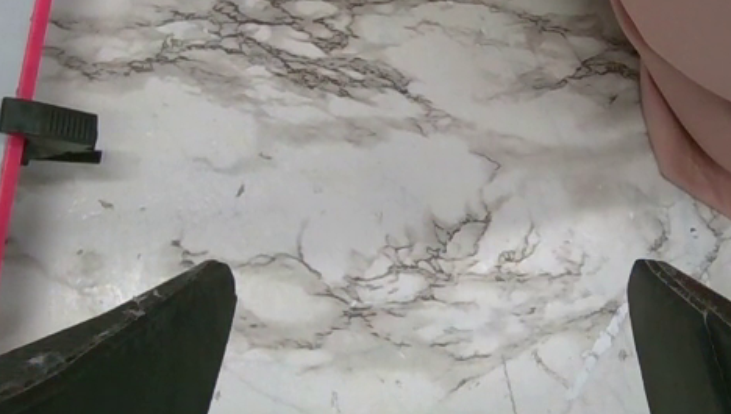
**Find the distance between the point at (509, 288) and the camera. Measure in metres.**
roughly 0.331 m

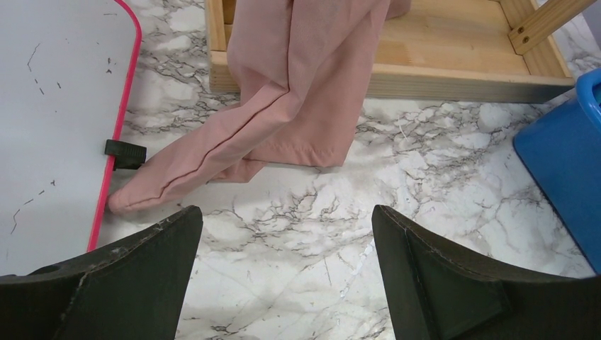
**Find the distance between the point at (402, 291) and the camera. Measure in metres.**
roughly 0.107 m

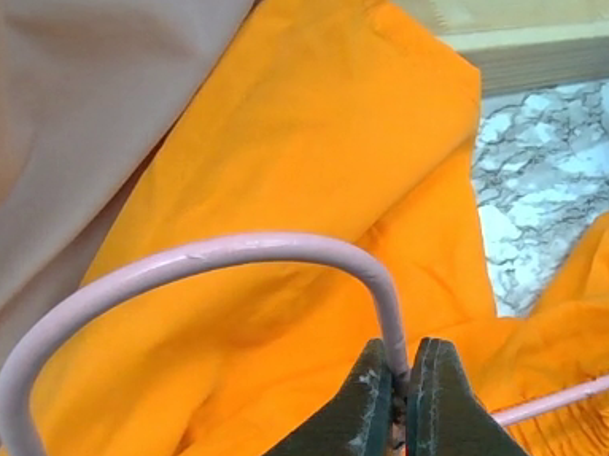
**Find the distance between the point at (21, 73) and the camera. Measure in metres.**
roughly 0.269 m

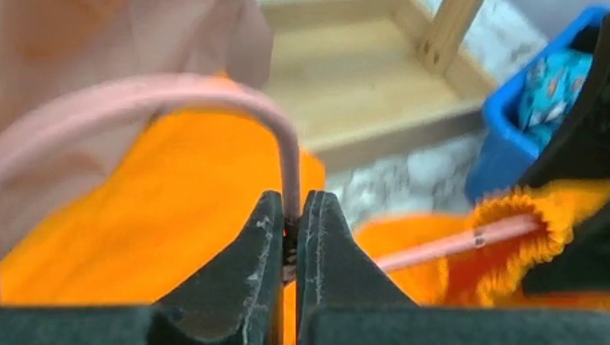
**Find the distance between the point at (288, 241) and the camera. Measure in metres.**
roughly 0.117 m

